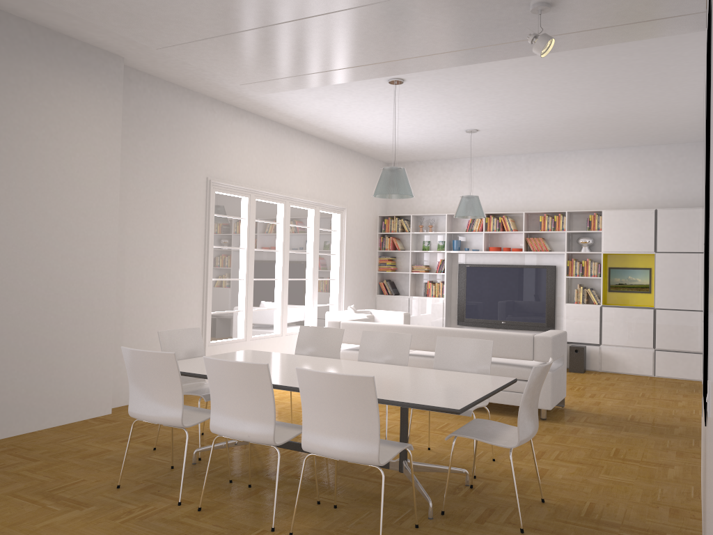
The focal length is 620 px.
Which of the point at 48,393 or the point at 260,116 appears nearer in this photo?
the point at 48,393

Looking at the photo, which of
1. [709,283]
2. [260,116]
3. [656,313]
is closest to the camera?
[709,283]

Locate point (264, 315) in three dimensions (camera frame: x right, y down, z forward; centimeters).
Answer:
(-127, 84, 850)

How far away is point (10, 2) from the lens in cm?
488

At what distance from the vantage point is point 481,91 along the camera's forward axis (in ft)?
22.8

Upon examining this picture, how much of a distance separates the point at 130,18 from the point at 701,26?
428 centimetres

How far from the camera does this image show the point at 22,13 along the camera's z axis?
509cm

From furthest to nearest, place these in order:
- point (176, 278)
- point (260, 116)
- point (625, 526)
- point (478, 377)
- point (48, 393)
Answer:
point (260, 116) > point (176, 278) > point (48, 393) > point (478, 377) > point (625, 526)

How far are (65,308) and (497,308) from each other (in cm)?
701

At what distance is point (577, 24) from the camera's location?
460cm

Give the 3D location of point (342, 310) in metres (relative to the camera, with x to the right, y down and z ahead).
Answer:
(-0.24, 0.92, 10.24)

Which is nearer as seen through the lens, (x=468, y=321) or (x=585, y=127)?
(x=585, y=127)

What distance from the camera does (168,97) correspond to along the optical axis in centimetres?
685

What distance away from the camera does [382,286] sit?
11350 mm

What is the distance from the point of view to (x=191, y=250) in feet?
23.6

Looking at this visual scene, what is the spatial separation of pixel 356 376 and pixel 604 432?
3.66 m

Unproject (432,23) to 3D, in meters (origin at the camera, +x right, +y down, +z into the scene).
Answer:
(0.57, -1.74, 4.64)

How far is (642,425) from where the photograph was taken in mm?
6089

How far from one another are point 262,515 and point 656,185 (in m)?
8.24

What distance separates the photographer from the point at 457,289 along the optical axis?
35.8 ft

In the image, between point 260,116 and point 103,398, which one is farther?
point 260,116

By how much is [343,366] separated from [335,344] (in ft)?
2.82

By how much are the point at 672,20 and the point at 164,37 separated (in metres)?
3.91
